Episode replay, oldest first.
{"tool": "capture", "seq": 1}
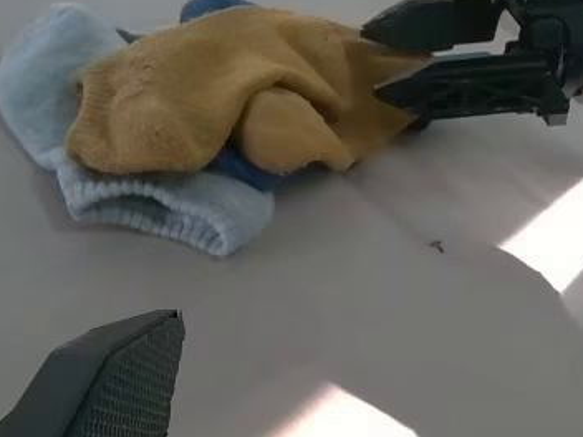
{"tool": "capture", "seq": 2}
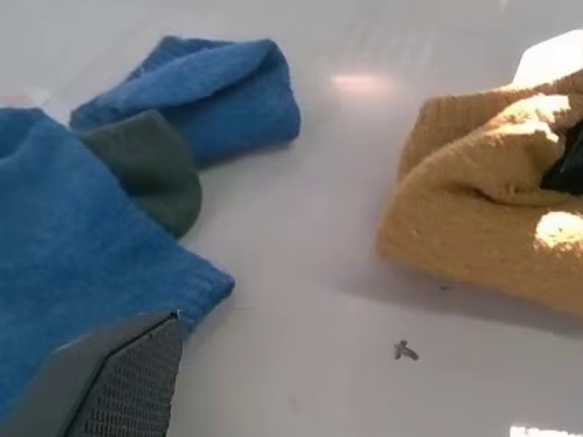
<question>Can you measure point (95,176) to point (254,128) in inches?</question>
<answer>2.7 inches</answer>
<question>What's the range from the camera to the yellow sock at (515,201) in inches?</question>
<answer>8.4 inches</answer>
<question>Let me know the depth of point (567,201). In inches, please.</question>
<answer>8.3 inches</answer>
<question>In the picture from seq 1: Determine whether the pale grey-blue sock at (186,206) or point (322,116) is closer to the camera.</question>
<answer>the pale grey-blue sock at (186,206)</answer>
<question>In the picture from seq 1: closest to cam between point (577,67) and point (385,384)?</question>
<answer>point (385,384)</answer>
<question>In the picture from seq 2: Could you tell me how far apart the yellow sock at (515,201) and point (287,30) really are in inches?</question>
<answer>7.6 inches</answer>
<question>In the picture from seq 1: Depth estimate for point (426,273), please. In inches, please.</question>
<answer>10.9 inches</answer>
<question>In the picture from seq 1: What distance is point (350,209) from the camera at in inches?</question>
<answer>12.0 inches</answer>
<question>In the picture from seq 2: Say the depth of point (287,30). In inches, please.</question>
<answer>14.2 inches</answer>
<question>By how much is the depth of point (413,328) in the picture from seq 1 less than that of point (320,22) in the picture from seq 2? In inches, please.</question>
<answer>4.6 inches</answer>
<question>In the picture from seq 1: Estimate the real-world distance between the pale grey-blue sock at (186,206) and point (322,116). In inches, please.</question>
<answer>3.7 inches</answer>
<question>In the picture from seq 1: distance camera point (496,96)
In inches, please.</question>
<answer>12.1 inches</answer>
